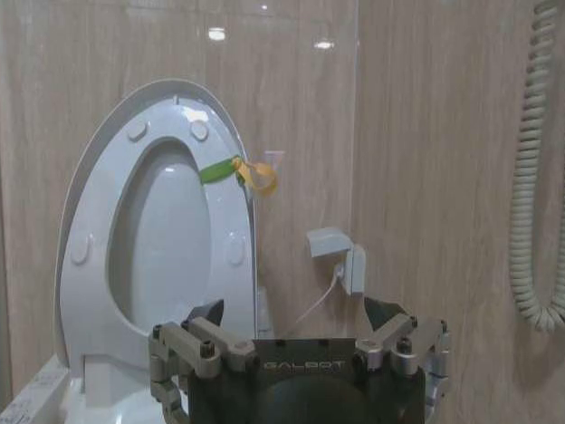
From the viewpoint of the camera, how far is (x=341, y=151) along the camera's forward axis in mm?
937

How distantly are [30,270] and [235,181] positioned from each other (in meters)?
0.73

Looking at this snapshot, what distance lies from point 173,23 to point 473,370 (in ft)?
3.16

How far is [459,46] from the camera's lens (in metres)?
0.44

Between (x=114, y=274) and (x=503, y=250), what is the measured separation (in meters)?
0.65

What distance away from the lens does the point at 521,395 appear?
1.052 feet

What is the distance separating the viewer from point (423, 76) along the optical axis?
53.9 centimetres

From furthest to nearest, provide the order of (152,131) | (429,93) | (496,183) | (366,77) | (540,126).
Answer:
(366,77) > (152,131) > (429,93) > (496,183) > (540,126)

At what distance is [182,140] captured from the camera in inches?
24.00

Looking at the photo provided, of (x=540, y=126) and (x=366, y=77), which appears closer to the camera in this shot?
(x=540, y=126)

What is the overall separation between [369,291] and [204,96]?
0.55 m

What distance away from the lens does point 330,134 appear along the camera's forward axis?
36.70 inches

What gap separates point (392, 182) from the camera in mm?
658

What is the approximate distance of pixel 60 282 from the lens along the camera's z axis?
544 millimetres

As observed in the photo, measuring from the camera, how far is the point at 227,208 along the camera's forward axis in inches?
23.29

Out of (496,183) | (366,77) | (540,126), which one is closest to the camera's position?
(540,126)

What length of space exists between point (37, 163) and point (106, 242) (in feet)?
1.67

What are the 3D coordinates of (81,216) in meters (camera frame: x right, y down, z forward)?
(-0.391, 0.006, 0.563)

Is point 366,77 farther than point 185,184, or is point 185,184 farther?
point 366,77

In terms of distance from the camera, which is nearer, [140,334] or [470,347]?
[470,347]

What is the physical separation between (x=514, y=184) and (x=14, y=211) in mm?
1177

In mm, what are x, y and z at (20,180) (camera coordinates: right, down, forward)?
(-775, -69, 857)

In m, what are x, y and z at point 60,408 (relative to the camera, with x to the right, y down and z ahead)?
(-0.443, 0.293, 0.571)
